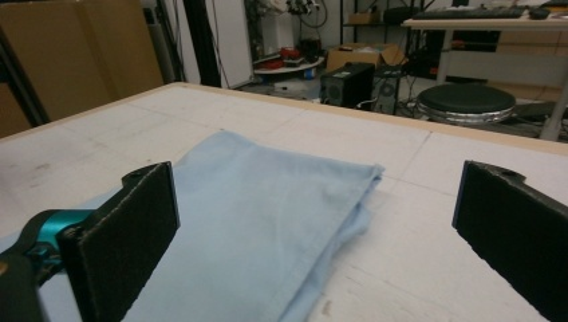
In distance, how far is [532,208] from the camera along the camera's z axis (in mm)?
63

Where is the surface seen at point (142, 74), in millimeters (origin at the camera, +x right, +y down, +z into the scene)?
(-950, -577, 1945)

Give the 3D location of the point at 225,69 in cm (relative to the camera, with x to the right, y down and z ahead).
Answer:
(-48.6, -75.9, 241.9)

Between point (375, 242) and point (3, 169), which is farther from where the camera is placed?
point (3, 169)

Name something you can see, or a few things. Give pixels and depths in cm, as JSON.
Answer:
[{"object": "cloth", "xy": [261, 215], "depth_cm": 27.1}]

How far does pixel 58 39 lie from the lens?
1582 millimetres

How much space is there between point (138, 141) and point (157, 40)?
1.878 m

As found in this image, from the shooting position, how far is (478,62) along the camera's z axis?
65.21 inches

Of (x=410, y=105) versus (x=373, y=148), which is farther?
(x=410, y=105)

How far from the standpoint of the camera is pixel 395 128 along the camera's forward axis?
0.410 metres

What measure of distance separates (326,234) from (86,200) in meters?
0.270

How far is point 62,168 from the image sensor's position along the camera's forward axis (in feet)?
1.303

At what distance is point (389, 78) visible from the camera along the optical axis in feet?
5.552

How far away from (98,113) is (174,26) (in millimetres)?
1033

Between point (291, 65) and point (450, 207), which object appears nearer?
point (450, 207)

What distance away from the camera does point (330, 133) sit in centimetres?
41.6

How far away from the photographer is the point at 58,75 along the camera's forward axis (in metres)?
1.631

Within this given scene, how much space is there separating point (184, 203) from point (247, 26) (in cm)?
256.5
